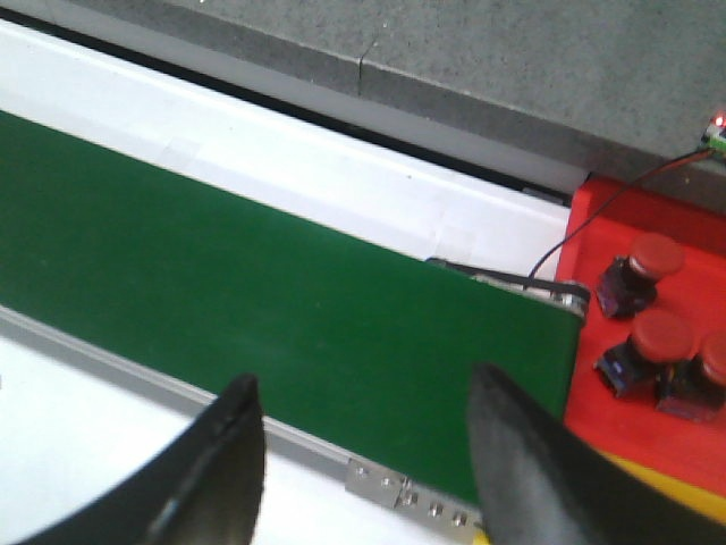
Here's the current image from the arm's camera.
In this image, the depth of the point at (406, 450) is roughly 321 mm.
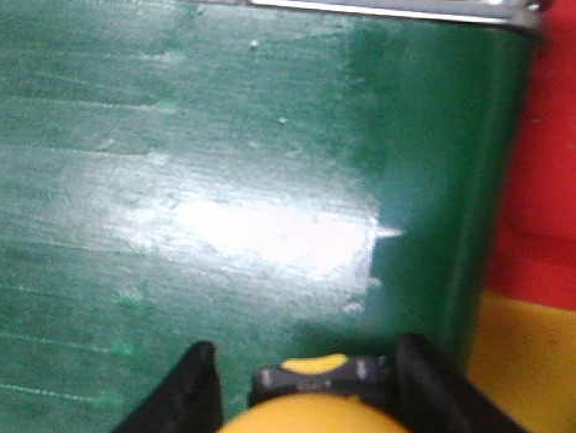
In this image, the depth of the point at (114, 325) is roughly 178 mm.
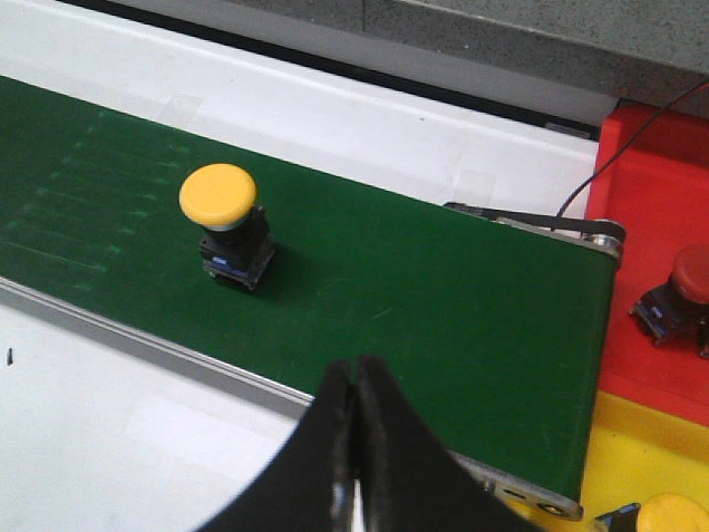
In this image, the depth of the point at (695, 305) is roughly 334 mm.
